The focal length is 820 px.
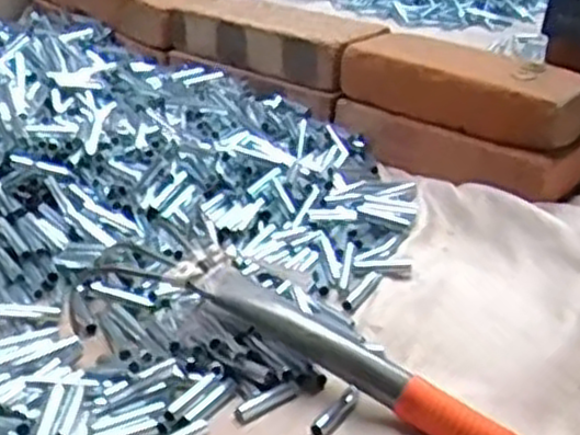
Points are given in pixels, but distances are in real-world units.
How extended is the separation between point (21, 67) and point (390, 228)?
1.591ft

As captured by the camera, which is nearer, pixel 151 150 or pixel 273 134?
pixel 151 150

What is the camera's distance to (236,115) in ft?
2.671

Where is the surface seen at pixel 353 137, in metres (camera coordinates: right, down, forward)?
(0.063, -0.079, 0.819)

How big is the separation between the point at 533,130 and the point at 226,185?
0.898ft

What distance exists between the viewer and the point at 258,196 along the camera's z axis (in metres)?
0.702

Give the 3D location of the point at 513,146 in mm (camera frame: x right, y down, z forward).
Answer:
(202, -64, 739)

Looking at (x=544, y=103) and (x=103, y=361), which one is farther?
(x=544, y=103)

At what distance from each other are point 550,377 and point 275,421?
0.611 ft

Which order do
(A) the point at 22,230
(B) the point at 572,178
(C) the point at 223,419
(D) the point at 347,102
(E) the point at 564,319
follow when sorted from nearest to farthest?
1. (C) the point at 223,419
2. (E) the point at 564,319
3. (A) the point at 22,230
4. (B) the point at 572,178
5. (D) the point at 347,102

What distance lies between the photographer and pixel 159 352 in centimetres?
52.2

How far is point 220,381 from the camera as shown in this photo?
0.503m

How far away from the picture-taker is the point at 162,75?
92.8cm

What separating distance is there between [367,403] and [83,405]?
0.167 meters

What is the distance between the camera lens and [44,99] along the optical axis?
2.862 ft

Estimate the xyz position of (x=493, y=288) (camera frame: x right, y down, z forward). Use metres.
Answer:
(0.156, 0.055, 0.620)

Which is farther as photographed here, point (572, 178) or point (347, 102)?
point (347, 102)

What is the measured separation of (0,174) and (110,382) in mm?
272

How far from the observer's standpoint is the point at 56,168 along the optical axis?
2.256ft

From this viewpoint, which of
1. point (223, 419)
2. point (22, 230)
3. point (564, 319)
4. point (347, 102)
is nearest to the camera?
point (223, 419)

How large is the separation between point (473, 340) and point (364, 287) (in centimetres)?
9.9

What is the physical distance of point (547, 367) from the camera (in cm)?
53.4

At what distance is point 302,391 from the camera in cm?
50.7
